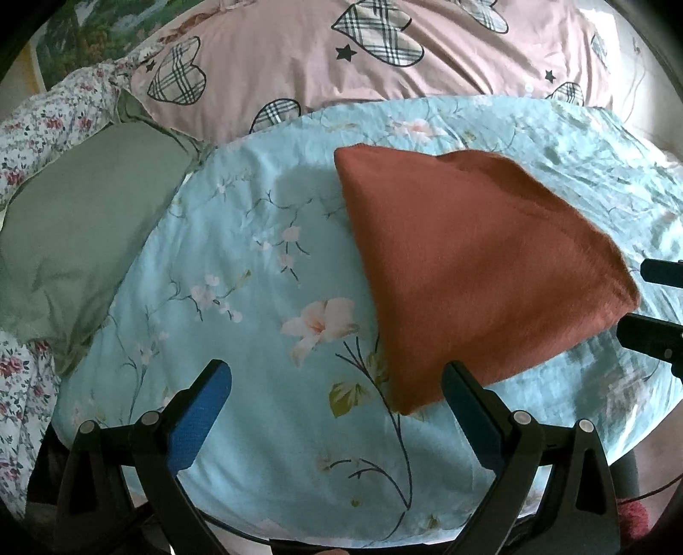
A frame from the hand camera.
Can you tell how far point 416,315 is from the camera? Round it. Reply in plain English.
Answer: The range from the camera to point 416,315 is 19 cm.
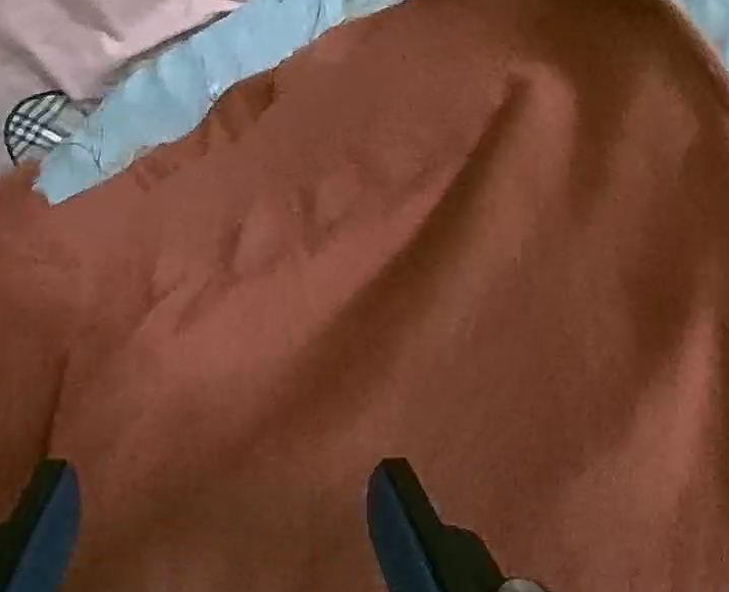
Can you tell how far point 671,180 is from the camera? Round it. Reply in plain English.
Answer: The range from the camera to point 671,180 is 17 cm.
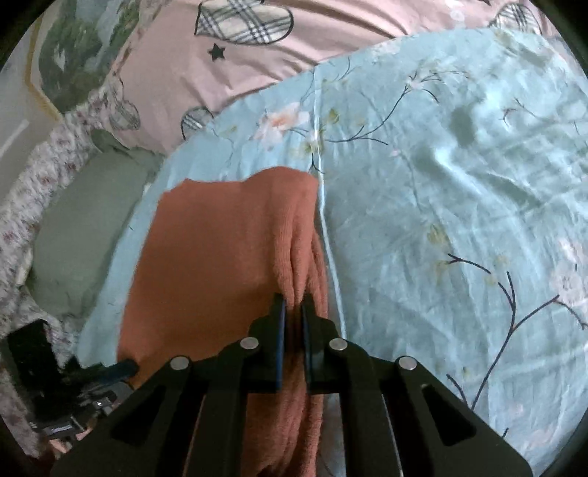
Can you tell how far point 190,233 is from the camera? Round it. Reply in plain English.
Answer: The range from the camera to point 190,233 is 21 cm.
